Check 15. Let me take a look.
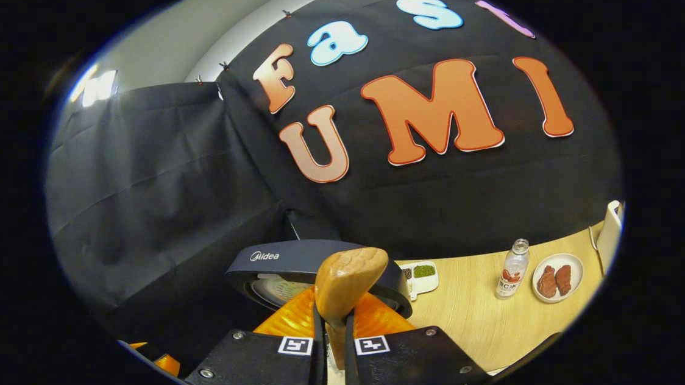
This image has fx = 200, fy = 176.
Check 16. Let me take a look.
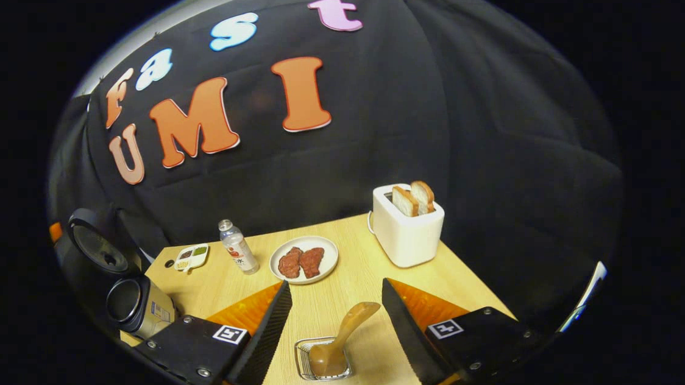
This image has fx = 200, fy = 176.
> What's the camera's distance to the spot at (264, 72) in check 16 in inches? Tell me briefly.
19.2 inches from the camera.
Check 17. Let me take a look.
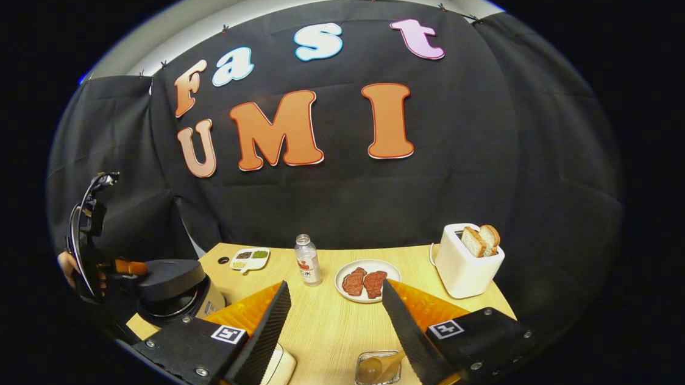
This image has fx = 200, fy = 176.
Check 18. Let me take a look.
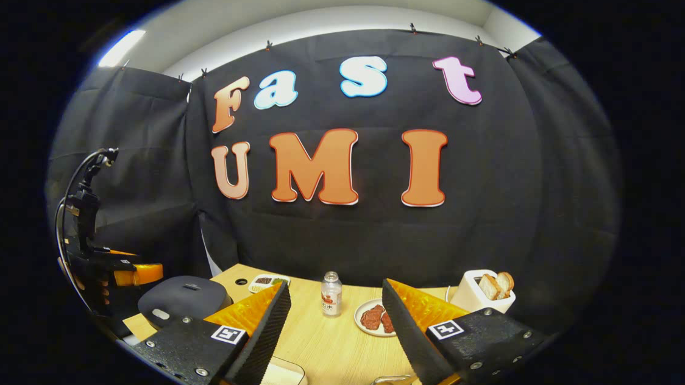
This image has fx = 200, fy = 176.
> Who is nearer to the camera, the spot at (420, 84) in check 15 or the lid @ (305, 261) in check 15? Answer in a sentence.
The nearer one is the lid @ (305, 261) in check 15.
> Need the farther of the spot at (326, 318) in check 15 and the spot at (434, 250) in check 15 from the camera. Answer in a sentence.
The spot at (434, 250) in check 15 sits farther back.
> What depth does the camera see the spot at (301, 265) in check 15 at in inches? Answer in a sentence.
It's about 5.3 inches away.
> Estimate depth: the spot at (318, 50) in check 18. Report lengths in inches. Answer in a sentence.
It's about 26.2 inches away.
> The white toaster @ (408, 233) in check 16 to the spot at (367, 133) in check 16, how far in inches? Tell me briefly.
Straight line: 16.7 inches.
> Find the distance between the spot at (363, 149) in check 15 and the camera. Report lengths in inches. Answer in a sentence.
It's 24.7 inches away.
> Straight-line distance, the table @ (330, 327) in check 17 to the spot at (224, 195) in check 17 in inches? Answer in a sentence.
It comes to 29.4 inches.
